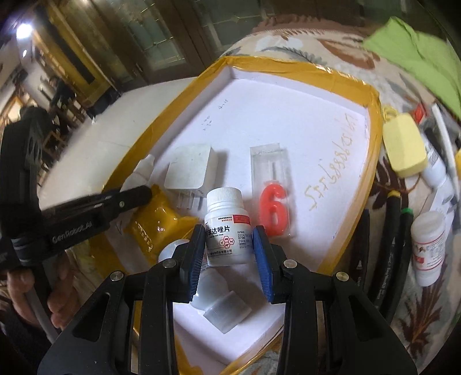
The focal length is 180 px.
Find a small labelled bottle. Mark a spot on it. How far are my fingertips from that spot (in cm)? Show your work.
Where the fingertips would meet: at (230, 237), depth ≈ 12.9 cm
Small labelled bottle: at (229, 245), depth ≈ 11.1 cm
Ahead = object depth − fingertip depth = 11.1 − 12.9 = -1.8 cm
Right of the fingertips ≈ 0.0 cm
Down from the fingertips ≈ 0.0 cm
Total distance = √(ahead² + right² + down²) = √((-1.8)² + 0.0² + 0.0²) = 1.8 cm
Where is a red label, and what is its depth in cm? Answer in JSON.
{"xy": [239, 219], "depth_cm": 11.9}
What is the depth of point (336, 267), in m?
0.113
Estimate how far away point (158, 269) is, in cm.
7.2
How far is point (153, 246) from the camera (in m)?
0.142
